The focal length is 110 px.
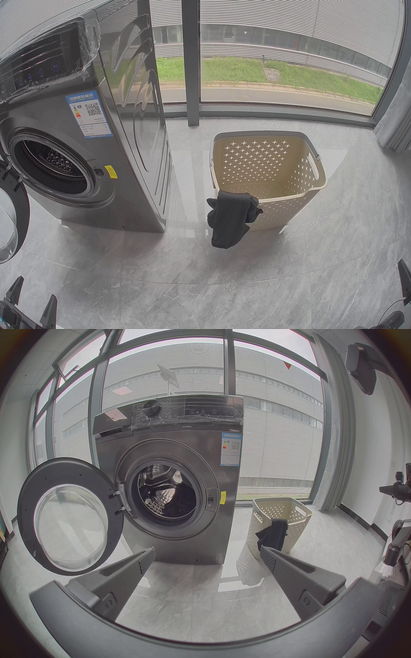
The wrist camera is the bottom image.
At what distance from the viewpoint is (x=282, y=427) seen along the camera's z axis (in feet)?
3.199

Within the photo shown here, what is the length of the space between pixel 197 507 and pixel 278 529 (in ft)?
1.320

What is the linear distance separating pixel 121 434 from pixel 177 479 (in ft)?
1.230

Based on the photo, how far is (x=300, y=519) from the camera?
2.041ft

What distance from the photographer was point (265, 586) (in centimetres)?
45.9

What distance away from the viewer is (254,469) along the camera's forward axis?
3.842ft

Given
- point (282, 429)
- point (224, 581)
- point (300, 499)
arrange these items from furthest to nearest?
point (300, 499)
point (282, 429)
point (224, 581)

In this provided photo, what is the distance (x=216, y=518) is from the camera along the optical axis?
0.458 meters

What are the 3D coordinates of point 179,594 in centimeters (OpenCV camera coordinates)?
(-13.4, 52.6, 44.6)

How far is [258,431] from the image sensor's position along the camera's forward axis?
1.001m

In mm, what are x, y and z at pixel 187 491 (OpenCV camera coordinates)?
(-96, -7, 597)

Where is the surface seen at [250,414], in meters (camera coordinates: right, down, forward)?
(0.450, -0.795, 0.930)

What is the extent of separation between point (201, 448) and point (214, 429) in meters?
0.076

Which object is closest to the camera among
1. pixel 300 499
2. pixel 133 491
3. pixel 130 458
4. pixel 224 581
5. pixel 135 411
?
pixel 135 411

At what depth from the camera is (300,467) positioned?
1171mm

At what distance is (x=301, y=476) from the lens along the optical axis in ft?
4.003

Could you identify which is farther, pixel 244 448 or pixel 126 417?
pixel 244 448

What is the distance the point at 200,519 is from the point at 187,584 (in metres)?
0.402

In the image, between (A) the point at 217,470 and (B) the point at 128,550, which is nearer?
(A) the point at 217,470

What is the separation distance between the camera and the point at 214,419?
0.980 feet

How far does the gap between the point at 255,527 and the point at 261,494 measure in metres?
0.798

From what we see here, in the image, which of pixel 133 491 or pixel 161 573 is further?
pixel 161 573

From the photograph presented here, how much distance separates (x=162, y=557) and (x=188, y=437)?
64.1 cm
